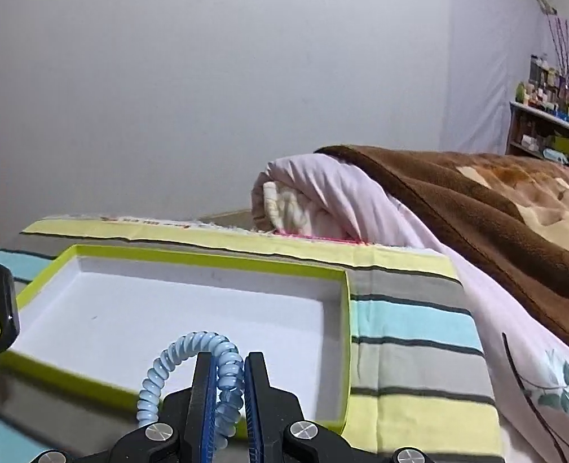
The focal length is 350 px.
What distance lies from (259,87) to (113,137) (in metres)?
0.569

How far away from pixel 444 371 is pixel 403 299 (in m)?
0.087

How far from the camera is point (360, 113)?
1.449 m

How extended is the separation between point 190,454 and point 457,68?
1978mm

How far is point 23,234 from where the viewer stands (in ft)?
1.329

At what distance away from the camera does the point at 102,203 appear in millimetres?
1198

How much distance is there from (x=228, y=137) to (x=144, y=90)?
36.2 centimetres

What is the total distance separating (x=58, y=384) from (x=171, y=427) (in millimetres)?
191

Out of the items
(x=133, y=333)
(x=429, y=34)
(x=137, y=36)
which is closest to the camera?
(x=133, y=333)

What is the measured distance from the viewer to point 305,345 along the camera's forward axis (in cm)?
25.8

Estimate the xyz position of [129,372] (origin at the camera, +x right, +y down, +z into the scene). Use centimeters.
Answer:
(-11.2, 10.2, 22.1)

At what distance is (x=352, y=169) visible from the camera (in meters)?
0.621

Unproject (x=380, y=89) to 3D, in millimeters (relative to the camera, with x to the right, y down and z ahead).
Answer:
(444, -637, 1428)

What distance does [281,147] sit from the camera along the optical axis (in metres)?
1.384

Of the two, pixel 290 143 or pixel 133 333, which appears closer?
pixel 133 333

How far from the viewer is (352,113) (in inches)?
56.37

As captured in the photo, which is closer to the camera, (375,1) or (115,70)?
(115,70)

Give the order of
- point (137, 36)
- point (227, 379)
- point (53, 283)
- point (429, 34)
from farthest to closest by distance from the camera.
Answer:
point (429, 34) → point (137, 36) → point (53, 283) → point (227, 379)

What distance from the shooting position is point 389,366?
0.788 feet

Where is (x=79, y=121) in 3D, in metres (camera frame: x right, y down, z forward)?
(-0.700, -0.418, 1.034)

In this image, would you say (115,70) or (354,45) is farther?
(354,45)

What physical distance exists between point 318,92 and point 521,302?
115.3 cm

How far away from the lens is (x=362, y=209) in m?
0.537
